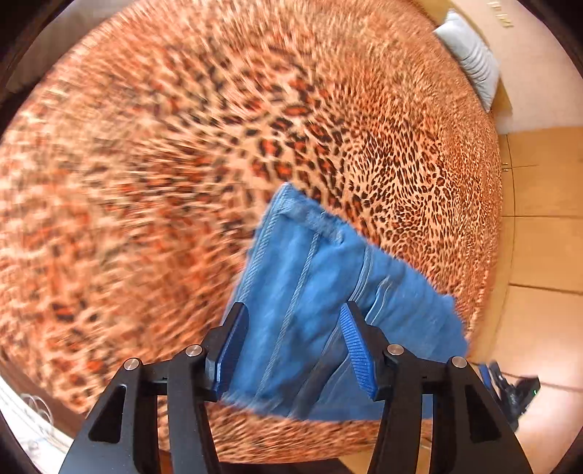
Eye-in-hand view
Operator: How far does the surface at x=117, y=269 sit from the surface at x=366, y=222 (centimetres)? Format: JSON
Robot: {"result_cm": 26.4}
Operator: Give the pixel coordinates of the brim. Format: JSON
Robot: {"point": null}
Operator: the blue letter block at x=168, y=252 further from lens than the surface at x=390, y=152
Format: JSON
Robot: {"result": null}
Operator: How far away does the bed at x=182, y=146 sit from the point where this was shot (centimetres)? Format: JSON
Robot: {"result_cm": 16.4}
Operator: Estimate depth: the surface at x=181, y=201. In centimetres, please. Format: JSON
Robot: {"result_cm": 16.5}
